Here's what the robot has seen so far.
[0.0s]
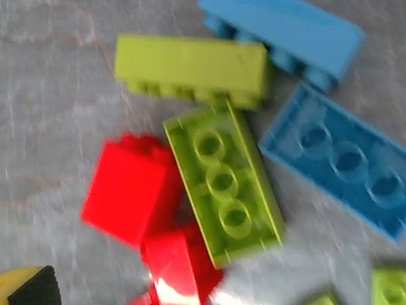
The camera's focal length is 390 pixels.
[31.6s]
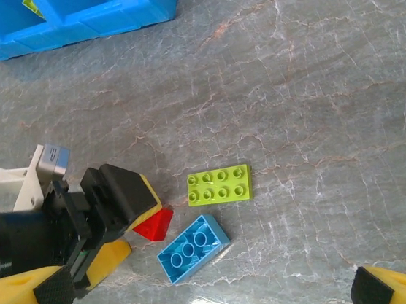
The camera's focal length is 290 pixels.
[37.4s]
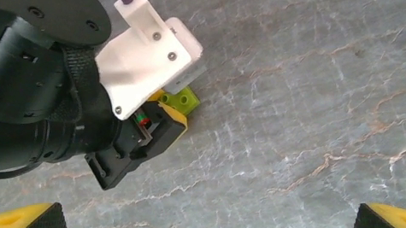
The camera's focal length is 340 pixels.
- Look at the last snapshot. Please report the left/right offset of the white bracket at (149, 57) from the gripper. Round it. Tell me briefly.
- 4 centimeters left to line up with the white bracket at (149, 57).
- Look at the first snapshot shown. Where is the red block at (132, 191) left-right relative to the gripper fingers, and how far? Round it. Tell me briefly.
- Looks like 4 centimeters left.
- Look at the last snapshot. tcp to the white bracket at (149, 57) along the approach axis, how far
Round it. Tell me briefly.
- Approximately 14 centimeters.
